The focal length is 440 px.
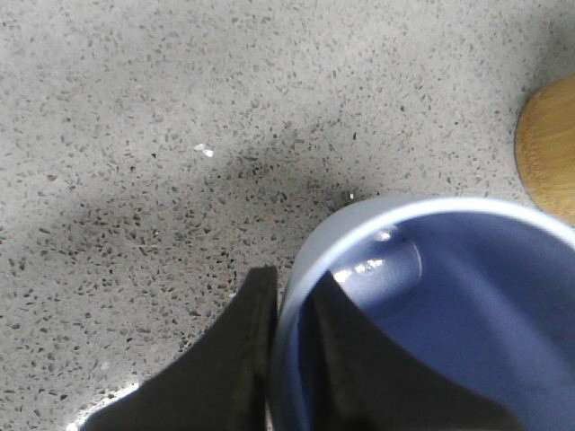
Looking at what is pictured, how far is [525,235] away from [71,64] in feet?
0.591

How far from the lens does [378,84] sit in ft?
0.707

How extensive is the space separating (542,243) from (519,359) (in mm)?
40

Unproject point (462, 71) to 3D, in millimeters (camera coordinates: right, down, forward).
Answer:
(89, -63, 226)

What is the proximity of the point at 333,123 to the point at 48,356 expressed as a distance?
155mm

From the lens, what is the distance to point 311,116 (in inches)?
8.14

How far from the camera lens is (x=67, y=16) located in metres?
0.187

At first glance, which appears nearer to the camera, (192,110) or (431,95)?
(192,110)

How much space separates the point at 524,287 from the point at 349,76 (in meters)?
0.125

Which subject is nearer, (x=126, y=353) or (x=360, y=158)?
(x=126, y=353)

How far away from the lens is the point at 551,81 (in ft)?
0.779

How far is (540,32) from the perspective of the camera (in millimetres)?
239

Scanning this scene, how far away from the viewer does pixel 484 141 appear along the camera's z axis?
0.740 ft

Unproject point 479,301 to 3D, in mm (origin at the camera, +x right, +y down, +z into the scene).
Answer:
(64, 36, 149)

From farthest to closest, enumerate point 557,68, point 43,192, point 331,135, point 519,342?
point 557,68 → point 331,135 → point 43,192 → point 519,342

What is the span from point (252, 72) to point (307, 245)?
0.338 feet

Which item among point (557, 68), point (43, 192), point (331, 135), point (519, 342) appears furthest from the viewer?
point (557, 68)

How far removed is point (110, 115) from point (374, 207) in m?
0.127

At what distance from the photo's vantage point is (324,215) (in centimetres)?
20.4

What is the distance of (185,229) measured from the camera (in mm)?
190

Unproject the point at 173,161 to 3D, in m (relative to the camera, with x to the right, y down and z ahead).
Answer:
(-0.050, -0.015, 0.191)

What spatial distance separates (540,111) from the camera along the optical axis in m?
0.218

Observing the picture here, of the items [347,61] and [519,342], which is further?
[347,61]
